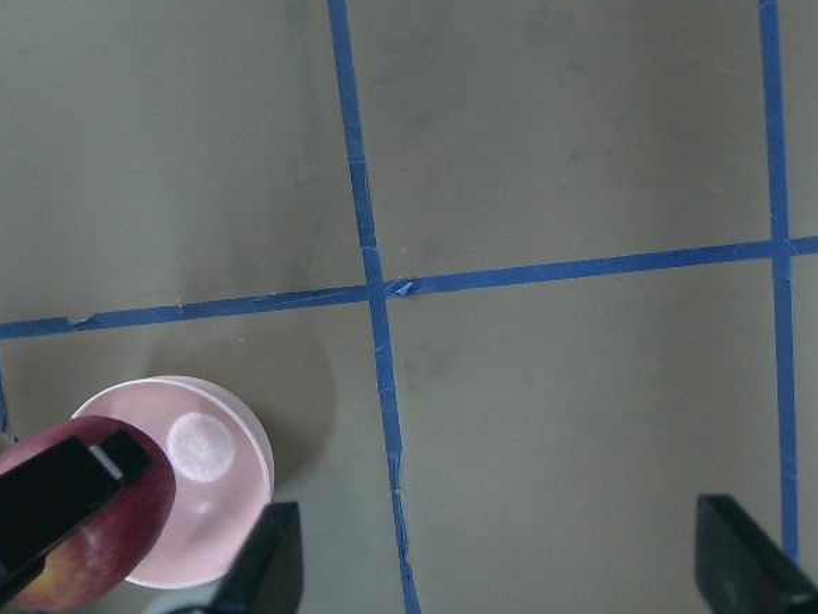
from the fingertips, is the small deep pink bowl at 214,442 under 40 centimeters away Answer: yes
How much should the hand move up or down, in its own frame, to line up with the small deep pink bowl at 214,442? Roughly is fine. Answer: down by 7 centimeters
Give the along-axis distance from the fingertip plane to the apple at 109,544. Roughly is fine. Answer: 10 centimeters
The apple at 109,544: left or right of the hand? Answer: left
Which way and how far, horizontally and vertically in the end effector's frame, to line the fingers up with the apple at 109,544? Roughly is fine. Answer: left by 15 centimeters, down by 6 centimeters
